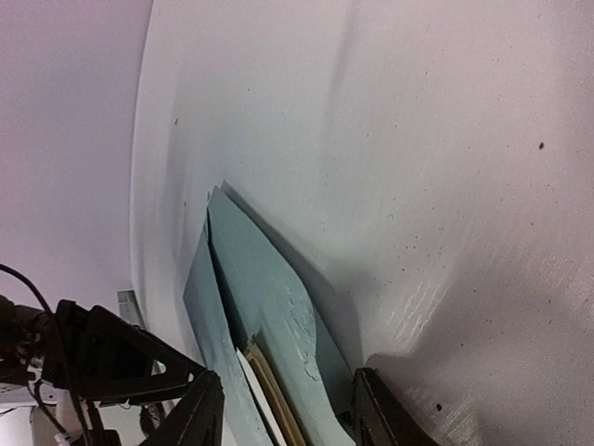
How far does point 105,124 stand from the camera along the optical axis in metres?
0.458

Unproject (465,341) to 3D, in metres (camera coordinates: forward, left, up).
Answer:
(0.066, -0.042, -0.028)

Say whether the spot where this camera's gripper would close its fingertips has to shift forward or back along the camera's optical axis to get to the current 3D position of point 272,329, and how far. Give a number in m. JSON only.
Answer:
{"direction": "forward", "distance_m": 0.036}

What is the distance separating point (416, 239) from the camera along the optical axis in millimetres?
77

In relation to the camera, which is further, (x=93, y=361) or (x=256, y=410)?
(x=93, y=361)

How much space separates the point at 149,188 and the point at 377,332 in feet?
1.136

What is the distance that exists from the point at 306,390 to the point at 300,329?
0.083 feet

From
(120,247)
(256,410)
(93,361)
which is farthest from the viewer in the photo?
(120,247)

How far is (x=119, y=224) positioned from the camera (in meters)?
0.552

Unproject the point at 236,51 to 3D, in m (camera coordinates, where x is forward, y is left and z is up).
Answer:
(0.153, 0.029, 0.092)

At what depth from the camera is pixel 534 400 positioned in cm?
4.9

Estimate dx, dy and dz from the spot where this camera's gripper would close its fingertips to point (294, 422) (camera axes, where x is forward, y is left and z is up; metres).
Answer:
(0.024, -0.002, -0.032)

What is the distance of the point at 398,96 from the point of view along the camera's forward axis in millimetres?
77

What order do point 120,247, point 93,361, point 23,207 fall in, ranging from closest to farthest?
1. point 93,361
2. point 23,207
3. point 120,247

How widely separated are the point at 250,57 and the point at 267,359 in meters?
0.142

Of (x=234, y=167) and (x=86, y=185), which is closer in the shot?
(x=234, y=167)

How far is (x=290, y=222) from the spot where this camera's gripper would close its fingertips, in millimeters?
60

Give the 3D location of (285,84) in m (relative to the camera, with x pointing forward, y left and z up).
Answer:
(0.119, 0.002, 0.055)

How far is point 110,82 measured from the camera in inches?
16.92

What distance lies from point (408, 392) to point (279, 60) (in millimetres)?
129

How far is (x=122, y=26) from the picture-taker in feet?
1.294

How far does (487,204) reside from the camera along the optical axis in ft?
0.199

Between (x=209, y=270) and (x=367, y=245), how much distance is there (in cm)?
12.6

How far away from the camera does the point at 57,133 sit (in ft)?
1.360

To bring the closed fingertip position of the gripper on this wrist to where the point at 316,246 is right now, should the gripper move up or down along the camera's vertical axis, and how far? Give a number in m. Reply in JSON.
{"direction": "up", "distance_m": 0.044}

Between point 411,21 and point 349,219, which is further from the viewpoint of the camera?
point 349,219

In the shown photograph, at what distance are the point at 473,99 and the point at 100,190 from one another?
584mm
